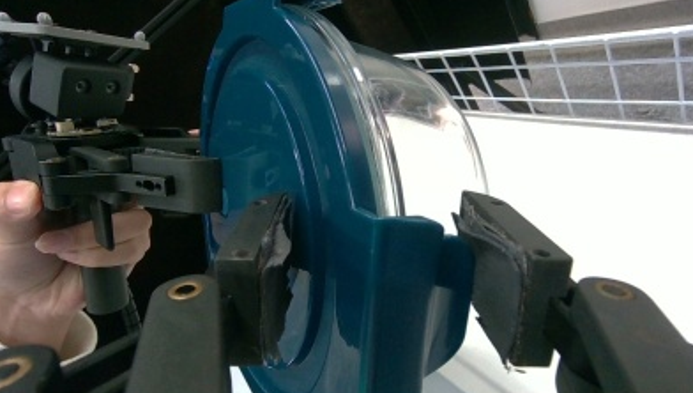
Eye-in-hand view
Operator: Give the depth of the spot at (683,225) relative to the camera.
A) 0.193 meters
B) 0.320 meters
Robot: B) 0.320 meters
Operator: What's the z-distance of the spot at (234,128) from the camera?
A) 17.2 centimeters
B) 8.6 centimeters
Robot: A) 17.2 centimeters
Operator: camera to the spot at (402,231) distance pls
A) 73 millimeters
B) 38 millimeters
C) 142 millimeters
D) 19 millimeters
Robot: A) 73 millimeters
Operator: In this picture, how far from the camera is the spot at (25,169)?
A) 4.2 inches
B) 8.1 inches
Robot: B) 8.1 inches
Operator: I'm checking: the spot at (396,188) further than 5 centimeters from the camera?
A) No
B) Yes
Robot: B) Yes
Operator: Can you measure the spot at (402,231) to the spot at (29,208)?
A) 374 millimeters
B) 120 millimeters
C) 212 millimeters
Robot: C) 212 millimeters
